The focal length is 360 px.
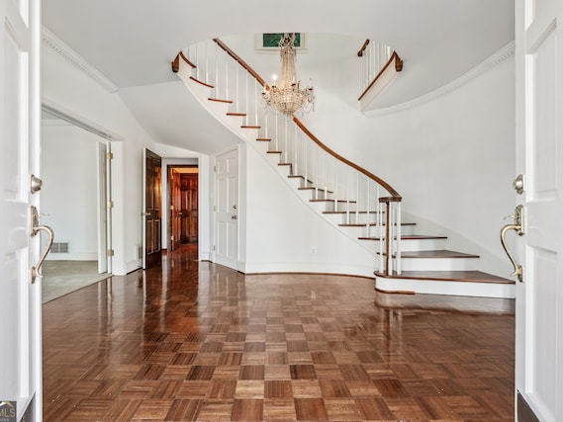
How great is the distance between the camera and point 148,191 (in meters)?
5.75

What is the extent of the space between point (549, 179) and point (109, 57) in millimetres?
3898

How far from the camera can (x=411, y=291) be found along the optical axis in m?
4.10

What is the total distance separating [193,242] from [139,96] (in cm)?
663

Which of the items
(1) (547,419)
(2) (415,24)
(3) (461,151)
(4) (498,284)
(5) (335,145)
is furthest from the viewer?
(5) (335,145)

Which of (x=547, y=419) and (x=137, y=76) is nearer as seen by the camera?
(x=547, y=419)

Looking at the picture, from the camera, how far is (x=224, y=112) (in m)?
5.08

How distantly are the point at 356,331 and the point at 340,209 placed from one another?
9.65 ft

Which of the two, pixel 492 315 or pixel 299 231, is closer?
pixel 492 315

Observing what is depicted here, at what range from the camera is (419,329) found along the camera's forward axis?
9.34 feet

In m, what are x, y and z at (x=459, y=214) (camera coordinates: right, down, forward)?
(2.28, 0.05, 4.67)

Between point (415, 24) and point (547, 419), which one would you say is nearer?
point (547, 419)

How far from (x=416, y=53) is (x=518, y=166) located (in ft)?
9.46

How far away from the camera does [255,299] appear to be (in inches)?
148

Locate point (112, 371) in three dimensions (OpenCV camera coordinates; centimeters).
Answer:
(-98, 92, 203)

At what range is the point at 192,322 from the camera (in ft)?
9.65

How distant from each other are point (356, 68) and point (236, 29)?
142 inches

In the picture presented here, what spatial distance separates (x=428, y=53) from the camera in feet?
12.1

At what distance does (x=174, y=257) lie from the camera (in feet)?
23.8

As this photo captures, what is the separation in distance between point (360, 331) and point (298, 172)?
12.1 ft

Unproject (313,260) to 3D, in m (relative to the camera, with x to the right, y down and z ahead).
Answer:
(0.47, 0.74, 5.38)

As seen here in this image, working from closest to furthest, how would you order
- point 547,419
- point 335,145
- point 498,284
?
point 547,419
point 498,284
point 335,145

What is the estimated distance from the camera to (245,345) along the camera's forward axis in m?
2.46
